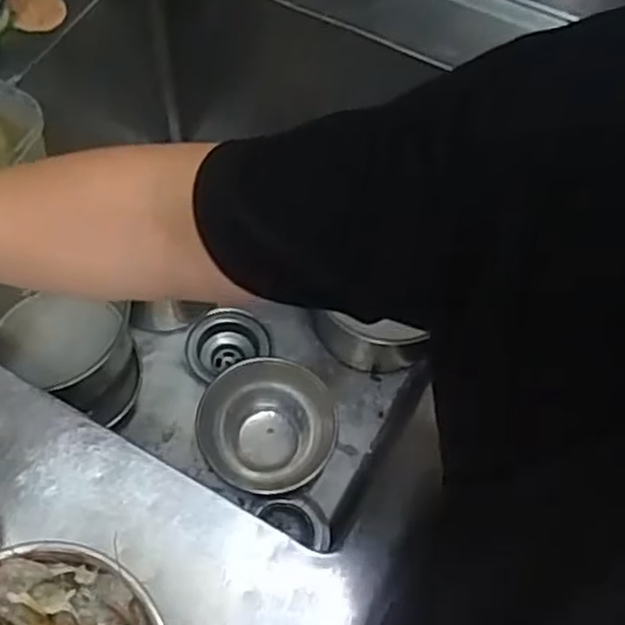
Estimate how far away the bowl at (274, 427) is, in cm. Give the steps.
Edges: (195, 427), (337, 427)
Physical span ≈ 17.8 cm
Span in the image = 337 - 195 = 142 px
Focal length ≈ 720 px
Distance = focal length · physical span / span in the image = 720 · 17.8 / 142 = 90.3 cm
